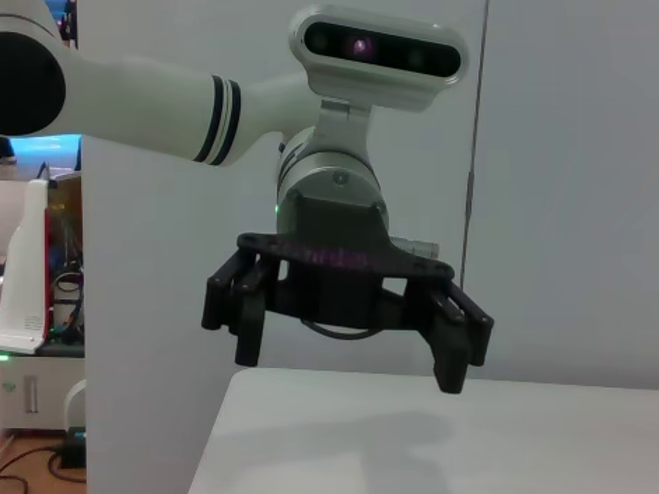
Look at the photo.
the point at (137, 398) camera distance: 0.926 metres
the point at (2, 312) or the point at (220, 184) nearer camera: the point at (220, 184)
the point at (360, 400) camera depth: 0.795 metres
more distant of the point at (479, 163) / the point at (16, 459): the point at (16, 459)
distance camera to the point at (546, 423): 0.778 metres
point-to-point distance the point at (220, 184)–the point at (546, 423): 0.392 metres
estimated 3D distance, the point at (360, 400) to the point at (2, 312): 1.896 metres
